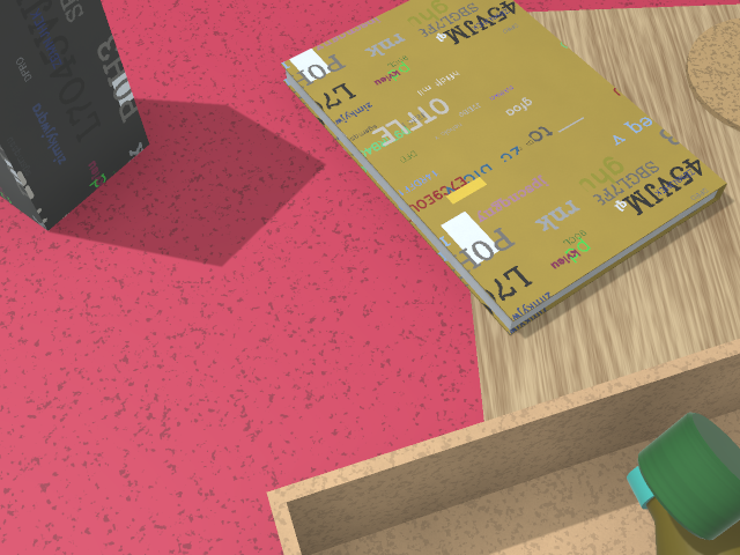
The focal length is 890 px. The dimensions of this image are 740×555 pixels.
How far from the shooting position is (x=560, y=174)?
47.6 centimetres

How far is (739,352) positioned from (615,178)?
0.15m

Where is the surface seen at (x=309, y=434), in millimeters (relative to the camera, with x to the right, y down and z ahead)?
(-28, 73, 414)

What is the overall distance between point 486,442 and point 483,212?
159 millimetres

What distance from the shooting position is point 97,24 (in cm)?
43.1

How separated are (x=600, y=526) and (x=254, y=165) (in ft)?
0.86

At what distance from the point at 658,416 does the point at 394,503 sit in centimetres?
12.0

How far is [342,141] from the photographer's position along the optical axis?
0.51 meters

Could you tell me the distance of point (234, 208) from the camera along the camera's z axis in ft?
1.59

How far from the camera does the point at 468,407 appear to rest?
420mm

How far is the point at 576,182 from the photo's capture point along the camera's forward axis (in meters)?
0.47

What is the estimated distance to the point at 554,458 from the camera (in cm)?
38.3

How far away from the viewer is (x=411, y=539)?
384 millimetres

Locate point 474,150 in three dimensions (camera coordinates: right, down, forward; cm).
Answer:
(5.7, -6.9, 48.5)

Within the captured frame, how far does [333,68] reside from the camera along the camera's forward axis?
52.1 cm

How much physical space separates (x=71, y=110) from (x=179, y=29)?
0.14 m

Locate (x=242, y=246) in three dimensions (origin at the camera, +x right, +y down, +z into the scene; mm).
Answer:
(-67, -16, 472)
